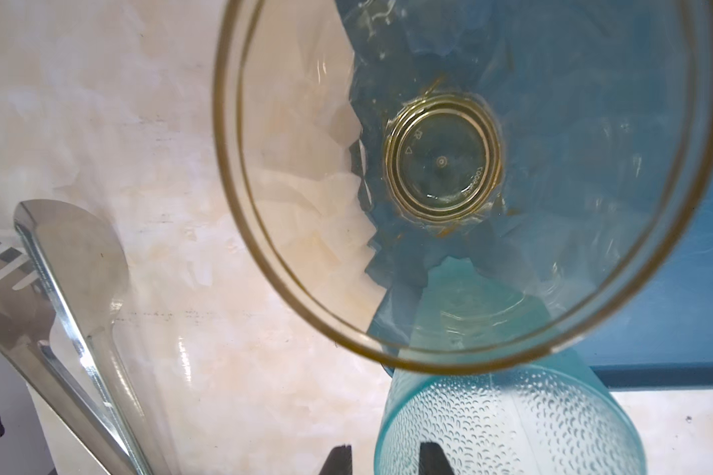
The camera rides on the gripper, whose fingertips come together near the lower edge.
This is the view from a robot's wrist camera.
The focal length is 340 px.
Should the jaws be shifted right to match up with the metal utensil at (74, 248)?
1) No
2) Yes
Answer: 1)
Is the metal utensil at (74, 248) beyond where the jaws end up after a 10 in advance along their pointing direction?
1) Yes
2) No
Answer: 2)
